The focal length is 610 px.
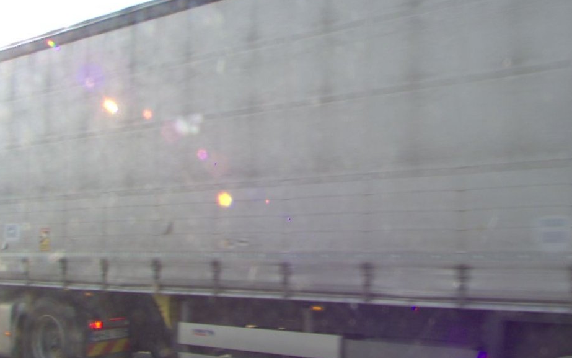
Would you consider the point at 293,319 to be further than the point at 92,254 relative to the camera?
No

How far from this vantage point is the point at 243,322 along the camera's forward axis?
6.04 m

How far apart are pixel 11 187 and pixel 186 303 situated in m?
2.87

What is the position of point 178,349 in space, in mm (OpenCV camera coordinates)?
(-1229, 1881, 6950)

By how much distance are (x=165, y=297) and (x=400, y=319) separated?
293 cm

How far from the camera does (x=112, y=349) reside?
6.57 meters

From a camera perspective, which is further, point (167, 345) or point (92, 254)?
point (167, 345)

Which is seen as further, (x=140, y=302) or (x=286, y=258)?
(x=140, y=302)

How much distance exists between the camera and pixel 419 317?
469cm

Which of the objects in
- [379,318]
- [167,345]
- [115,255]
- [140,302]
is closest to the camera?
[379,318]

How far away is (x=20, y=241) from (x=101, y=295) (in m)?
1.11

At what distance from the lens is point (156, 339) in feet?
23.5

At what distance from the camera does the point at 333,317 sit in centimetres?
537

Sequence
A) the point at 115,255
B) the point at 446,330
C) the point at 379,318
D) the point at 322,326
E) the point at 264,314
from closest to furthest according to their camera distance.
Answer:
1. the point at 446,330
2. the point at 379,318
3. the point at 322,326
4. the point at 264,314
5. the point at 115,255

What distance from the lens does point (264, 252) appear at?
5318 mm

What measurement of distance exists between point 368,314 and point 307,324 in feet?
2.43

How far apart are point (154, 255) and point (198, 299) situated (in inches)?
25.9

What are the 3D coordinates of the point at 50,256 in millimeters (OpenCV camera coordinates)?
(-2625, 843, 6995)

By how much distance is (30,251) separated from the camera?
7.43 metres

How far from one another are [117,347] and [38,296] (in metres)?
2.52

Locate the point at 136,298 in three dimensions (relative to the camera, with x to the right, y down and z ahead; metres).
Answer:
(-1.79, 1.38, 7.37)

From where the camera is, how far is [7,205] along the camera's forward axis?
7.65 metres

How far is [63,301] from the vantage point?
8.09m
